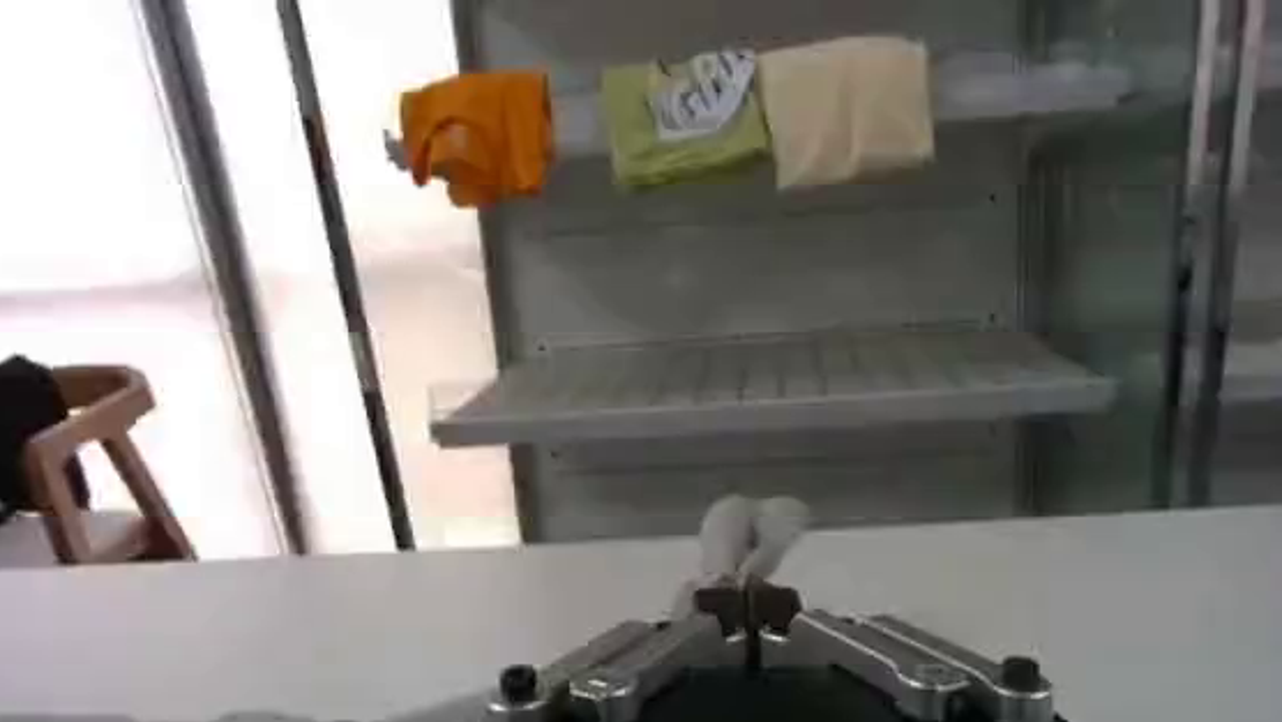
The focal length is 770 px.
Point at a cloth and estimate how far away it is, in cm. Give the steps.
Position in the image: (847, 102)
Edge pixels: (769, 123), (928, 95)
Size in pixels = sqrt((928 - 769)^2 + (123 - 95)^2) = 161 px
Real size: about 18.6 cm
Distance from the camera = focal length * real size / size in pixels = 770 * 18.6 / 161 = 89.0 cm
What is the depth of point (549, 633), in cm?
39.3
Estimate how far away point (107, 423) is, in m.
1.36
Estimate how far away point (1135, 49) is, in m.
0.88
